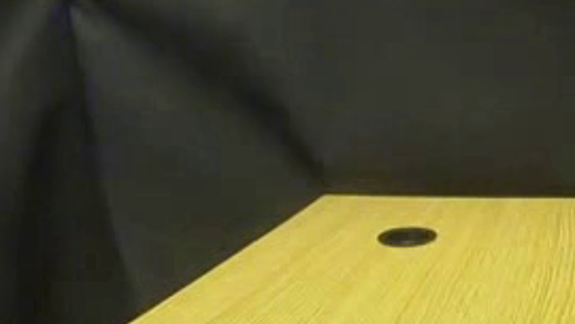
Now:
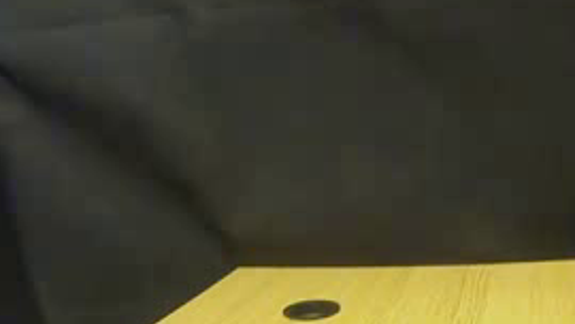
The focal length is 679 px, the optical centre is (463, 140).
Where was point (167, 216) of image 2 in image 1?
[257, 140]
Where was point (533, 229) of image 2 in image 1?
out of view
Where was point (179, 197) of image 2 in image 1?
[271, 121]
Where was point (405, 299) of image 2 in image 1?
[503, 229]
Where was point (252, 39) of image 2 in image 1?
out of view
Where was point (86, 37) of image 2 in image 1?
out of view
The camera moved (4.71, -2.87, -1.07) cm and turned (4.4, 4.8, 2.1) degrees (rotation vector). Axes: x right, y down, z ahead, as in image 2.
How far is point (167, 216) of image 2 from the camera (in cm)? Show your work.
Same point in image 1: (257, 140)
Lens distortion: too large to triangulate
Depth ~ 71.0 cm
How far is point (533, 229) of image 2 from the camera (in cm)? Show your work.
Same point in image 1: out of view, so can't triangulate
Depth ~ 70.8 cm
